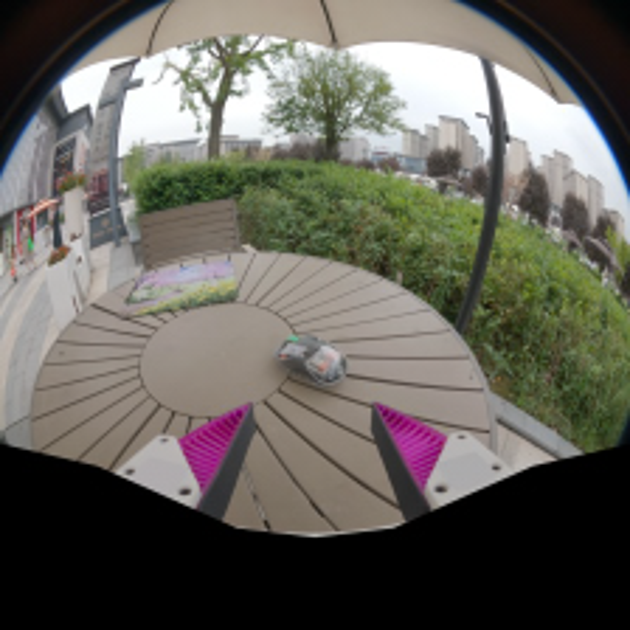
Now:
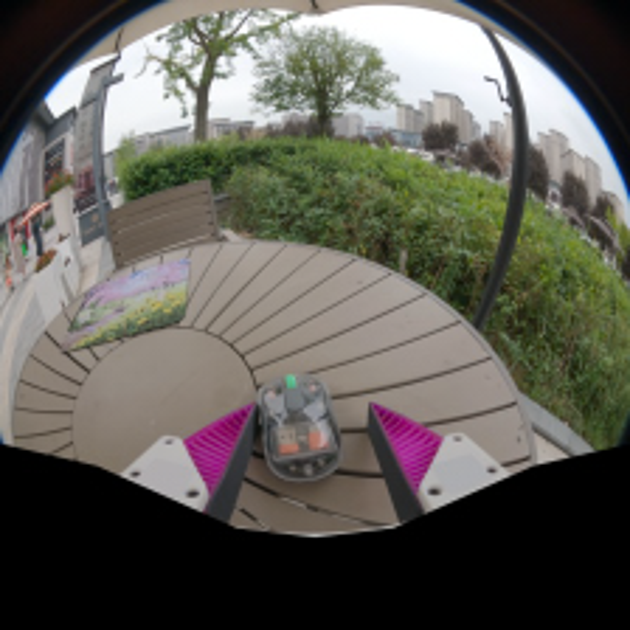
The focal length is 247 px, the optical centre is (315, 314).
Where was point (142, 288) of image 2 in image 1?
[194, 278]
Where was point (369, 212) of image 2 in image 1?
[370, 237]
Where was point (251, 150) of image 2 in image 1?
[262, 171]
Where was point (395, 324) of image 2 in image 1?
[383, 308]
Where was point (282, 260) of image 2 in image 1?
[304, 266]
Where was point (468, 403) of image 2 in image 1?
[431, 352]
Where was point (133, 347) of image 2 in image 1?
[197, 315]
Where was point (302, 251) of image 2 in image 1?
[318, 262]
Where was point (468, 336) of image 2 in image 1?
[435, 318]
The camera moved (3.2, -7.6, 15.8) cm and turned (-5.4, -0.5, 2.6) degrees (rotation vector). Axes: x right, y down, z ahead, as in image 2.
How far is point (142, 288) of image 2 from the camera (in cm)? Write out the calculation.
Match in image 1: (194, 278)
Lens distortion: too large to triangulate
Depth ≈ 37.3 cm
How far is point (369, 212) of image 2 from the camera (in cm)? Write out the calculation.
Match in image 1: (370, 237)
Lens distortion: too large to triangulate
Depth ≈ 171.2 cm
